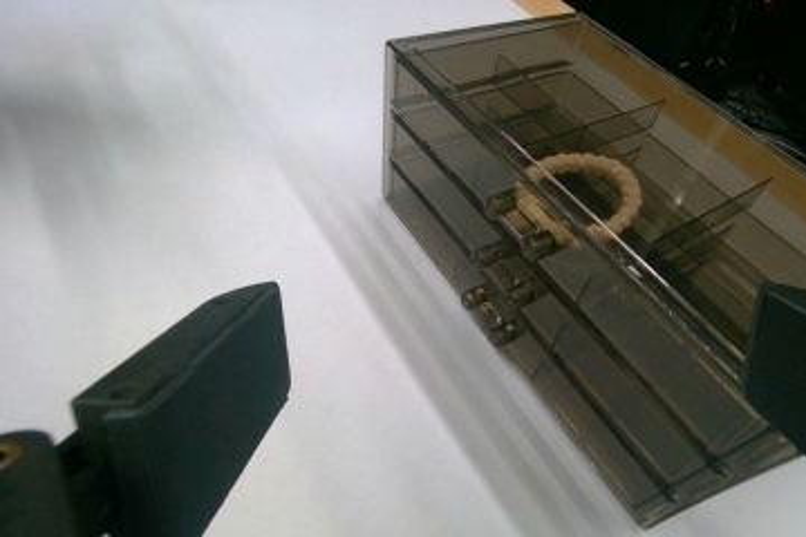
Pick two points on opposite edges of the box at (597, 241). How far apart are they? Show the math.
Actual size: about 16.5 cm
Endpoints: (499, 348), (720, 109)
Size in the image = sqrt((720 - 499)^2 + (348 - 109)^2) = 326 px
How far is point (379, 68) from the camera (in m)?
0.41
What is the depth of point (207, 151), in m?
0.32
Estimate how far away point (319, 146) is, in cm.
33.9
